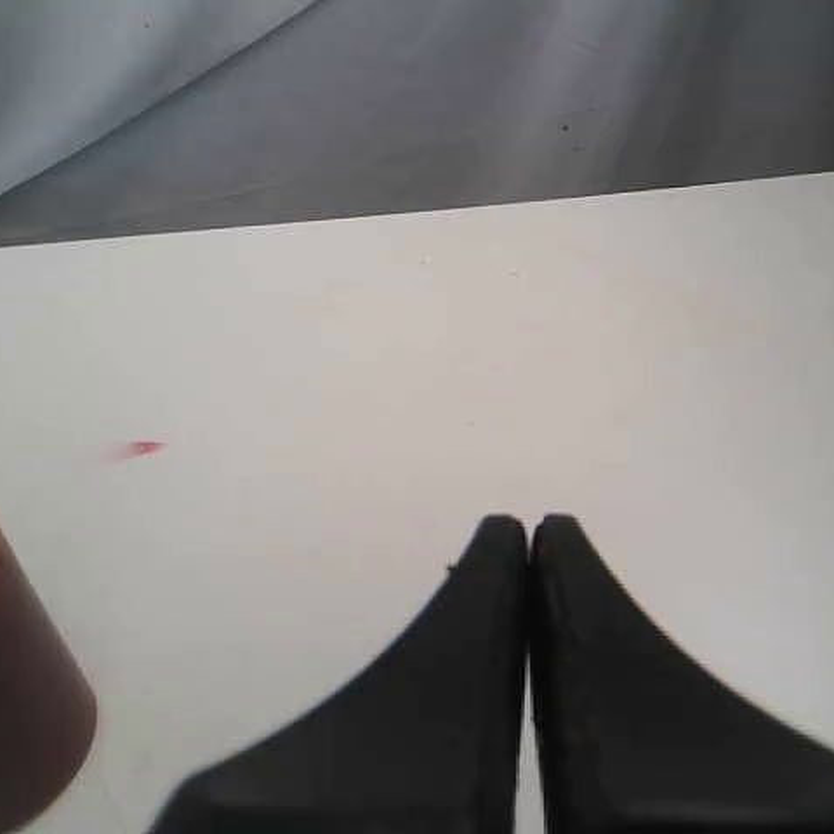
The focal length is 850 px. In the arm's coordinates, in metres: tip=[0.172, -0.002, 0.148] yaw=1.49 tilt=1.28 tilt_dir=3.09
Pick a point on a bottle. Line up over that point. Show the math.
Bottle: at (14, 695)
Spot straight below the gripper: below the picture
Gap right in the picture ≈ -0.175 m
Gap up in the picture ≈ 0.088 m
Picture right, in the arm's axes = (cos(yaw), sin(yaw)) = (cos(1.49), sin(1.49)) = (0.081, 0.997)
Picture up, in the arm's axes = (-sin(yaw), cos(yaw)) = (-0.997, 0.081)
Move = gap right · picture right + gap up · picture up = -0.175 · (0.081, 0.997) + 0.088 · (-0.997, 0.081) = (-0.102, -0.167) m
New position = tip + move = (0.172, -0.002) + (-0.102, -0.167) = (0.070, -0.169) m
Distance to move = √((-0.102)² + (-0.167)²) = 0.196 m
Lined up before the move (within 0.02 m)? 0.196 ≥ 0.02, so no
